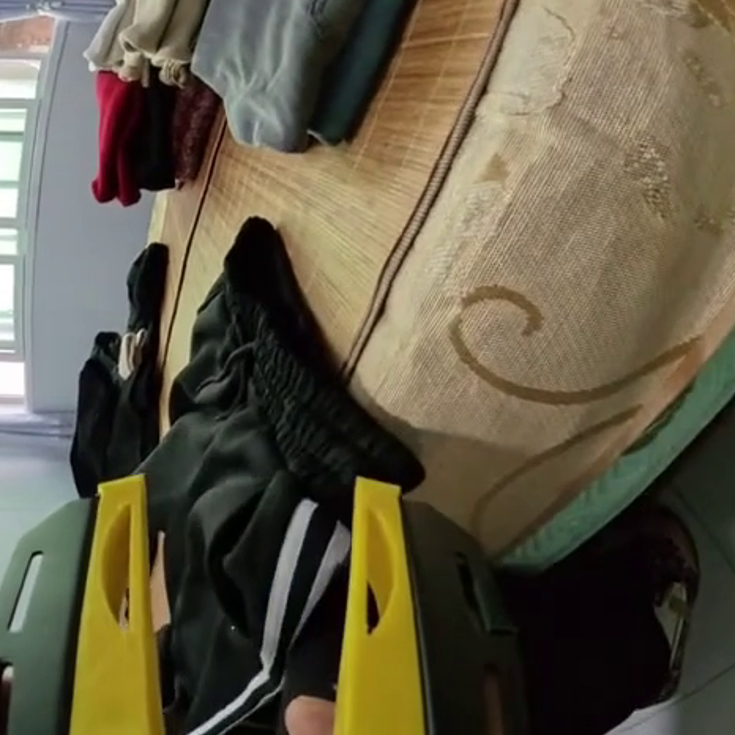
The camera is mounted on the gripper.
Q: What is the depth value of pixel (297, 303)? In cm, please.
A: ~32.9 cm
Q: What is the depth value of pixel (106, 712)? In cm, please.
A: ~4.3 cm
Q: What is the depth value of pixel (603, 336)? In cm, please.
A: ~18.5 cm
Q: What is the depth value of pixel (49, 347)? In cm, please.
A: ~196.0 cm
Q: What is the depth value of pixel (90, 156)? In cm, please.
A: ~161.7 cm
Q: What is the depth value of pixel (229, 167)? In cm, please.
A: ~60.7 cm
